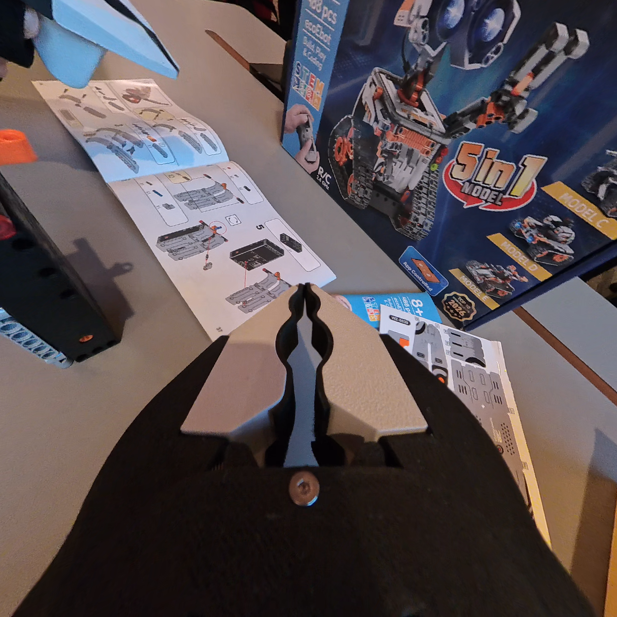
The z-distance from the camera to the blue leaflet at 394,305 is 24 cm.
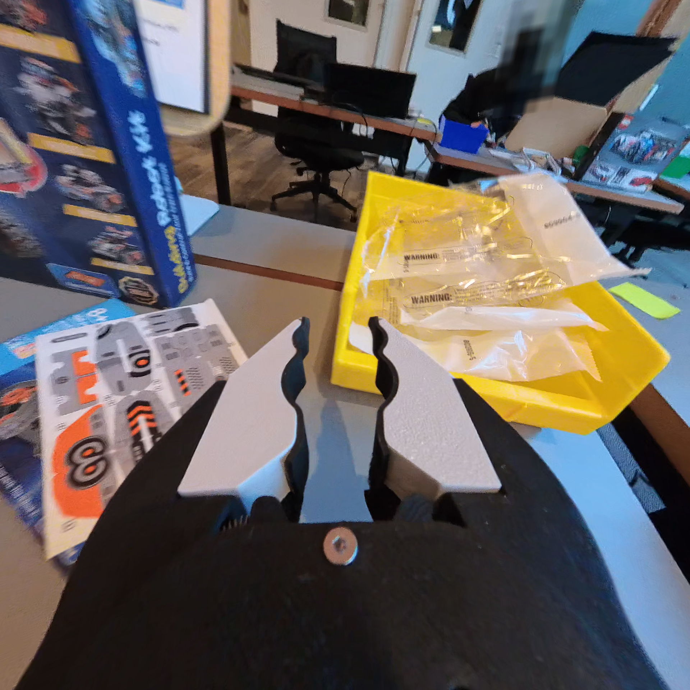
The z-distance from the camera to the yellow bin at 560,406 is 21 cm.
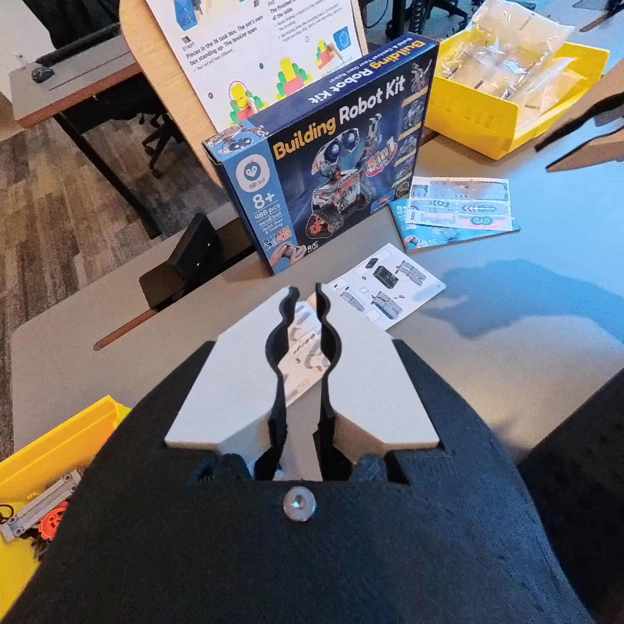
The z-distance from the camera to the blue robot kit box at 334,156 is 38 cm.
